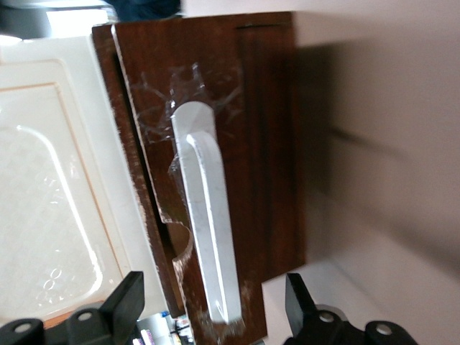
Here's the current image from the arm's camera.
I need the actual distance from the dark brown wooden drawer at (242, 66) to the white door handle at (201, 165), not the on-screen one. About 160 millimetres
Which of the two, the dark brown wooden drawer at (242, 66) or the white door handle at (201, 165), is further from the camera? The dark brown wooden drawer
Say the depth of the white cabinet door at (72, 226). About 299 millimetres
